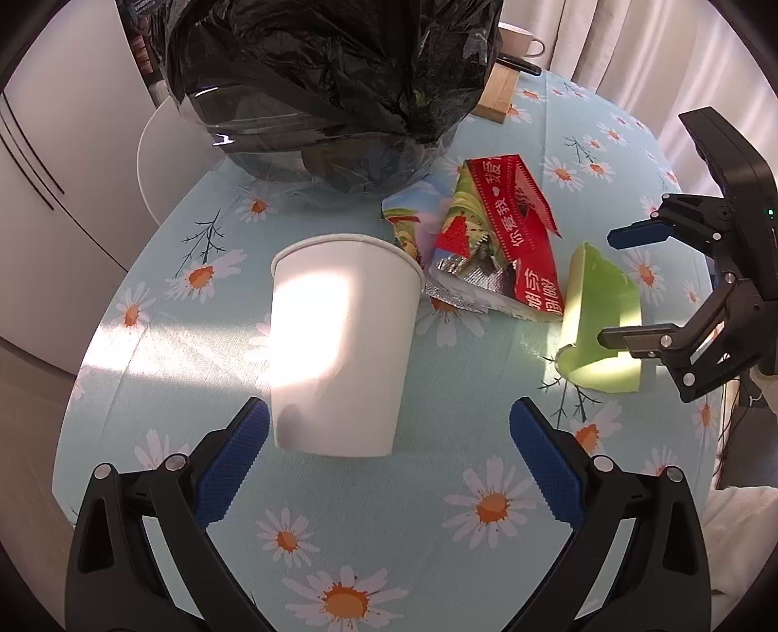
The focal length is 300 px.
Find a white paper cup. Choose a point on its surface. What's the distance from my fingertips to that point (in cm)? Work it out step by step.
Where the fingertips would meet: pixel (387, 394), depth ≈ 13.1 cm
White paper cup: pixel (344, 292), depth ≈ 12.0 cm
Forward = object depth − fingertip depth = 12.0 − 13.1 = -1.1 cm
Right of the fingertips ≈ -1.7 cm
Down from the fingertips ≈ -4.4 cm
Total distance = √(forward² + right² + down²) = √((-1.1)² + (-1.7)² + (-4.4)²) = 4.8 cm
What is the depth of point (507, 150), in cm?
25.7
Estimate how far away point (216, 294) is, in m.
0.186
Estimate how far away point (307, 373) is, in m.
0.112
